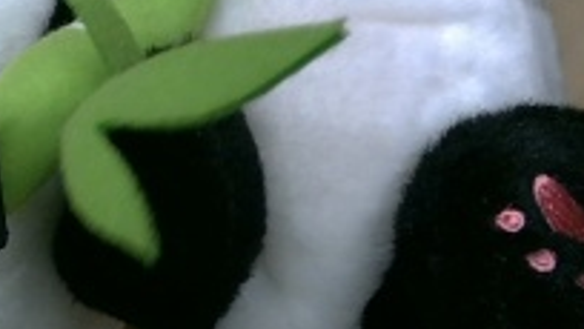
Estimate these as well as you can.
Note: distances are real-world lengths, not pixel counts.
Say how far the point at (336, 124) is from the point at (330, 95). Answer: 0.6 centimetres
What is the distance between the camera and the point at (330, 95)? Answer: 12.1 centimetres
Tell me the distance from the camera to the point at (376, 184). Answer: 12.1 centimetres
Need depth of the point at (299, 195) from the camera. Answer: 12.2 centimetres
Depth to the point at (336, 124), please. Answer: 12.0 centimetres
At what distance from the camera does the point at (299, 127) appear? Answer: 12.1 centimetres
